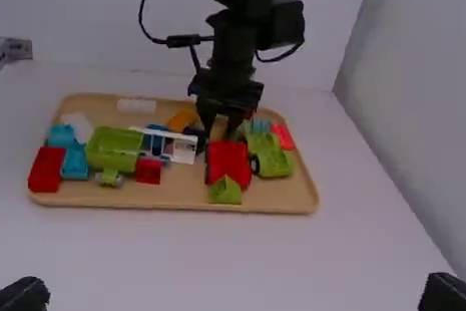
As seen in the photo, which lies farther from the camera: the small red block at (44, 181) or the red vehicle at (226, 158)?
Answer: the red vehicle
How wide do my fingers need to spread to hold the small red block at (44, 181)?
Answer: 3.3 cm
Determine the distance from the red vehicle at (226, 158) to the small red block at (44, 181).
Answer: 23.5 cm
